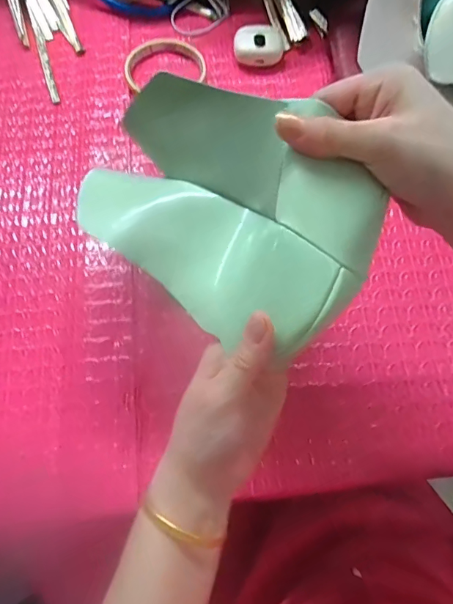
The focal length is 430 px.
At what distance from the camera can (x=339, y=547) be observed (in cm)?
42.6

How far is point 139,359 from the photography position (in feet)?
1.151

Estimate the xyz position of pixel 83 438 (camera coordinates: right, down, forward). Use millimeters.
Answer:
(-109, 104, 328)

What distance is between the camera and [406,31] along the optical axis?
404mm

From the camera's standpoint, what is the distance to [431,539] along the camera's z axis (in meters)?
0.432

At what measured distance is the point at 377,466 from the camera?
1.073 feet

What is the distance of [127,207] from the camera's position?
0.880 ft

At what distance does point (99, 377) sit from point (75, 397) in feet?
0.076

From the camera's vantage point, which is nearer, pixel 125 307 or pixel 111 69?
pixel 125 307

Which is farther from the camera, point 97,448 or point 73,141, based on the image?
point 73,141

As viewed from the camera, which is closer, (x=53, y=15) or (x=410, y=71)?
(x=410, y=71)

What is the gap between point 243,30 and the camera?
472 millimetres

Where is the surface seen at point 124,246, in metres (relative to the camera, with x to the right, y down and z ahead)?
(-0.061, -0.033, 0.257)

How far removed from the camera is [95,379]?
34.4 centimetres

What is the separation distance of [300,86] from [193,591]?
0.466 metres

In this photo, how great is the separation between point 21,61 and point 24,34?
1.22 inches

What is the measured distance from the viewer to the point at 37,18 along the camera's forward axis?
490 millimetres

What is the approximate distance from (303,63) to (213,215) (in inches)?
12.74

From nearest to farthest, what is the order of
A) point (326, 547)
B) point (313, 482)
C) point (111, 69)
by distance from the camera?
point (313, 482) → point (326, 547) → point (111, 69)

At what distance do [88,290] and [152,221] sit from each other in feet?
0.459

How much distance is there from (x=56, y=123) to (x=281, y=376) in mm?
359

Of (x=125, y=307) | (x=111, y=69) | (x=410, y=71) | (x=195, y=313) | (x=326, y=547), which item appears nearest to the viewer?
(x=410, y=71)

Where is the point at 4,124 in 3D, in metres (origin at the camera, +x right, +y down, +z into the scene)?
(-0.230, -0.183, 0.445)
